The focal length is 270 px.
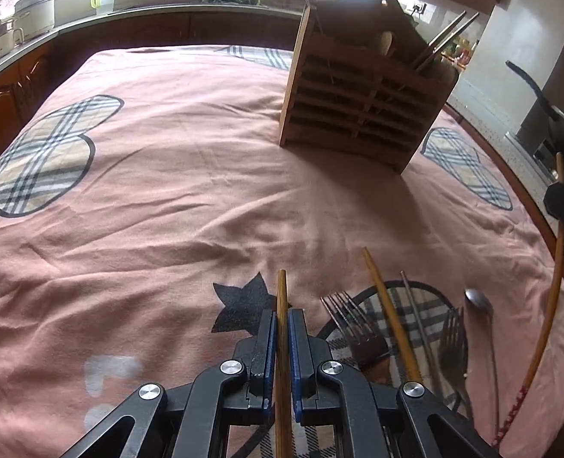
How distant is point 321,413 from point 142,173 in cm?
19.9

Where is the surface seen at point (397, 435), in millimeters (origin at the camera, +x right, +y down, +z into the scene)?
(32, 55, 50)

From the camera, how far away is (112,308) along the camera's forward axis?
0.391 ft

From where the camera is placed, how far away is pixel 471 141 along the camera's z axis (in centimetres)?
43.5

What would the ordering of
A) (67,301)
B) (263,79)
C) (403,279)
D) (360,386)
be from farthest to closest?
1. (263,79)
2. (403,279)
3. (67,301)
4. (360,386)

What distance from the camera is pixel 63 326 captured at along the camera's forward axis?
0.10 meters

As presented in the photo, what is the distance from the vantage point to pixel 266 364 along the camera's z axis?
2.93 inches

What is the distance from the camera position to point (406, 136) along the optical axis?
23.8 cm

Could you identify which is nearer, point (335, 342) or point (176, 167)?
point (335, 342)

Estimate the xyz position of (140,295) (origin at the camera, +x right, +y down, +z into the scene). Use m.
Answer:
(-0.078, 0.035, 0.128)

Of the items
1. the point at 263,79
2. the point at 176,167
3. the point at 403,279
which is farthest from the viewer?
the point at 263,79

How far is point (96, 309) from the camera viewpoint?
0.380 ft

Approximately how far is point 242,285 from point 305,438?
0.09 m

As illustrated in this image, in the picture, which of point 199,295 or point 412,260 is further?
point 412,260

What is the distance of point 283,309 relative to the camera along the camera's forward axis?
0.12 m

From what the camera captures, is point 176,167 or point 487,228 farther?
point 487,228

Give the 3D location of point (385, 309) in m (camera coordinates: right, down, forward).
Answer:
(0.068, 0.052, 0.159)

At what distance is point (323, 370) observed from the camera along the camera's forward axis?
0.07 meters

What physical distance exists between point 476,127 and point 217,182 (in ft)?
1.99

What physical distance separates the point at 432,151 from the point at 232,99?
11.37 inches

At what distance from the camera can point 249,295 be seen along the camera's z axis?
14.6cm

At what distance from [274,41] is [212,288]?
1.34 m

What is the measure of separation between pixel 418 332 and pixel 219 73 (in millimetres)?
409
